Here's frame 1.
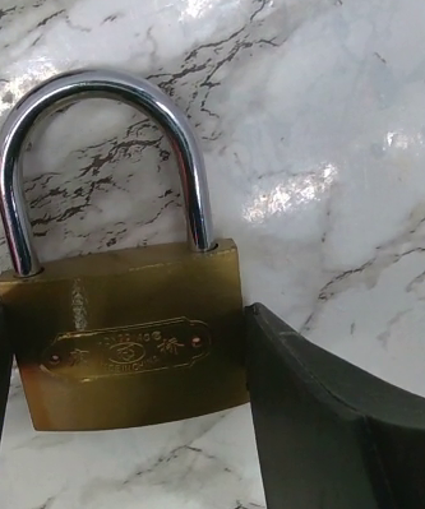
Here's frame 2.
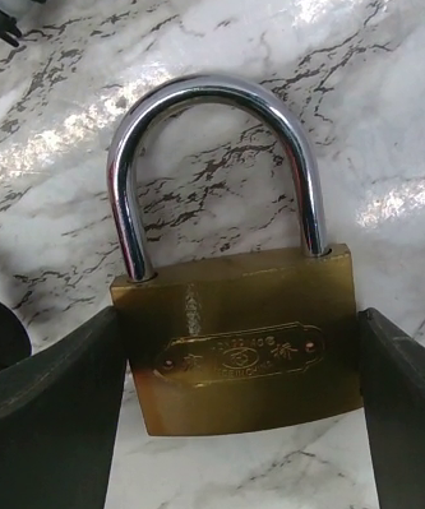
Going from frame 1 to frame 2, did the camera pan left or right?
Left.

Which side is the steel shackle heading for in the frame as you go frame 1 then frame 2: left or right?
Right.

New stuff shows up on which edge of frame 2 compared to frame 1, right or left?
Left.

